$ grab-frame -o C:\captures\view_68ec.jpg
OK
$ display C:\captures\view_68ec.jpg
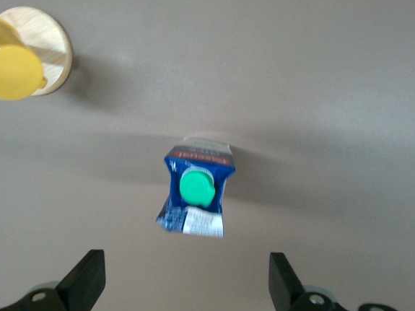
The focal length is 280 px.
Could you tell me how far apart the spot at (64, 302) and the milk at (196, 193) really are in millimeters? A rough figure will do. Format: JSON {"estimate_mm": 160}
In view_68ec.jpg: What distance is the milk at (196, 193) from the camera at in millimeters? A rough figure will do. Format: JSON {"estimate_mm": 260}
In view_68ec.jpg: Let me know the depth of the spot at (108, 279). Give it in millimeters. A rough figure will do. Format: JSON {"estimate_mm": 502}
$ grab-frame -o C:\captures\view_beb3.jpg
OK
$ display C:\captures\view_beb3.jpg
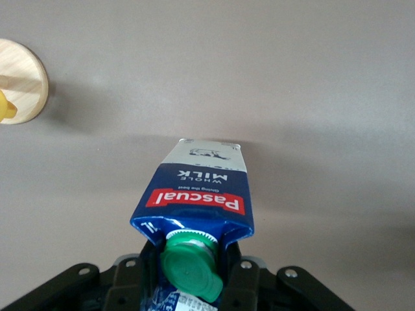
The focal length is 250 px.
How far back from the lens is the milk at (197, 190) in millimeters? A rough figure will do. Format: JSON {"estimate_mm": 160}
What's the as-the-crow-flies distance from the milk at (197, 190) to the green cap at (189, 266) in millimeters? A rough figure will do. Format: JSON {"estimate_mm": 48}
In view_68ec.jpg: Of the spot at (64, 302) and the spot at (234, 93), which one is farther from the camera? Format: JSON {"estimate": "spot at (234, 93)"}
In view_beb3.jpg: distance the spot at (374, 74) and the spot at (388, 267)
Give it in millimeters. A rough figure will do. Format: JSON {"estimate_mm": 337}
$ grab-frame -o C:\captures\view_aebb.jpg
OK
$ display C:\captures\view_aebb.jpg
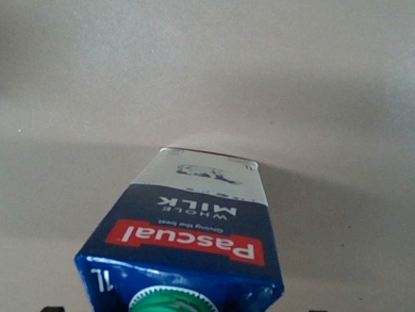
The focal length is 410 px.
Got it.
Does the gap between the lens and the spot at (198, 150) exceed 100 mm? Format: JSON {"estimate": true}
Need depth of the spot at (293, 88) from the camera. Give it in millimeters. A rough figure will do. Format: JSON {"estimate_mm": 304}
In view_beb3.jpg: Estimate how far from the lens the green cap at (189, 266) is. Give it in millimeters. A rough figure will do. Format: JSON {"estimate_mm": 125}
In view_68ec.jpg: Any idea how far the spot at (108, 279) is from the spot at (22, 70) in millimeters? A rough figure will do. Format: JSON {"estimate_mm": 377}
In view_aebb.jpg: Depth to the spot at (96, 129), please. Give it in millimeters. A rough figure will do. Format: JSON {"estimate_mm": 318}
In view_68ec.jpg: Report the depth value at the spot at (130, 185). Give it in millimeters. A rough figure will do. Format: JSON {"estimate_mm": 473}
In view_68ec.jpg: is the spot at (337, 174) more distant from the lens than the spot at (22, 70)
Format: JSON {"estimate": true}
